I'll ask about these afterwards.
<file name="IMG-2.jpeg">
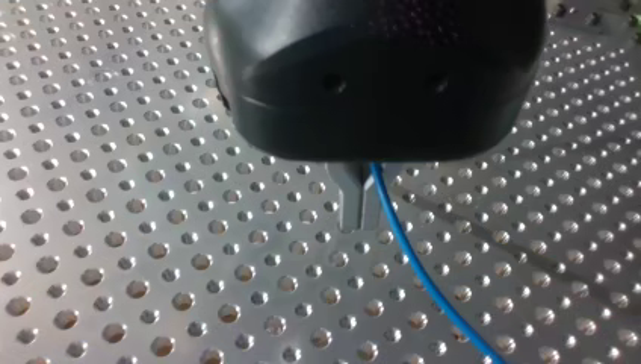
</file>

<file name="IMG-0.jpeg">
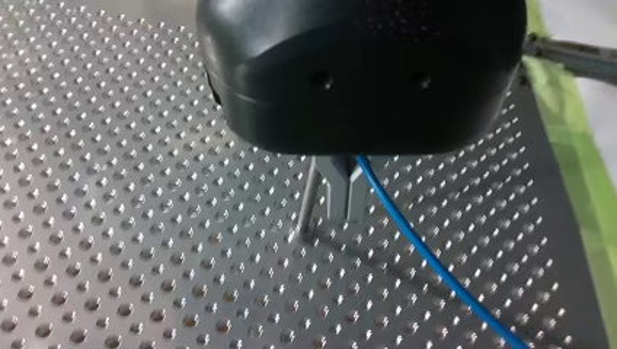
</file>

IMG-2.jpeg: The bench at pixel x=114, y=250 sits 20.6 cm from the camera.
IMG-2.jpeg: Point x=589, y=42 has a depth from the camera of 38.6 cm.
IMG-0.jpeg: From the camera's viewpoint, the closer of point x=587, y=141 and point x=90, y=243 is point x=90, y=243.
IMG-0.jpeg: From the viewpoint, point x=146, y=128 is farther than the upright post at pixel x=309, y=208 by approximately 6.5 cm.
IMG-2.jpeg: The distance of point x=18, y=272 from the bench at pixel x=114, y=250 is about 3.8 cm.
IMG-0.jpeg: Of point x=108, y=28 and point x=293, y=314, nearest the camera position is point x=293, y=314.
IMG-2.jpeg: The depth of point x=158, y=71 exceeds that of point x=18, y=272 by 8.9 cm.
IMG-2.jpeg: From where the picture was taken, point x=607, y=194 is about 27.5 cm away.
